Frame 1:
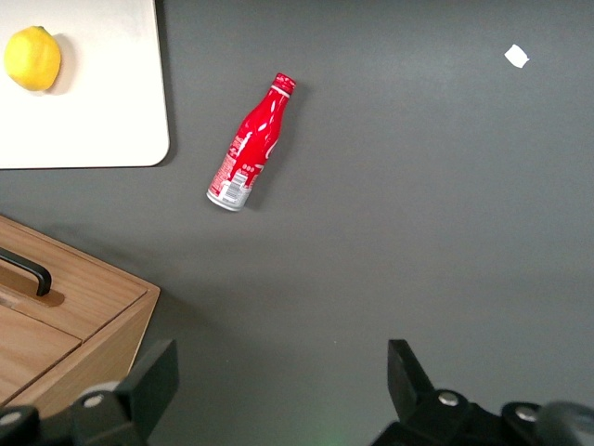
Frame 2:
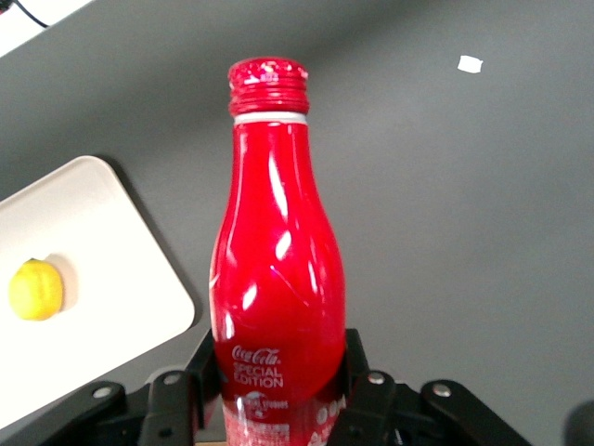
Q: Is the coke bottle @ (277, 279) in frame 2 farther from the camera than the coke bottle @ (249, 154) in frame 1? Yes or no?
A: no
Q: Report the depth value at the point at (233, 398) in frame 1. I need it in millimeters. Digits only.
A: 600
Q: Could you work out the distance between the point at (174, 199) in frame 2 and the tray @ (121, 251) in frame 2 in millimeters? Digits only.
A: 102
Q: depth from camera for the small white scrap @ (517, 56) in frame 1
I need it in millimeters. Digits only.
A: 459
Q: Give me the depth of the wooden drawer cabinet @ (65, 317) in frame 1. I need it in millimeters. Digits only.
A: 420
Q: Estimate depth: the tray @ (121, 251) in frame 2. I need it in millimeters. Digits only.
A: 482
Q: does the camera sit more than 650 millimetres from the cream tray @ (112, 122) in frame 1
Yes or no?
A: no
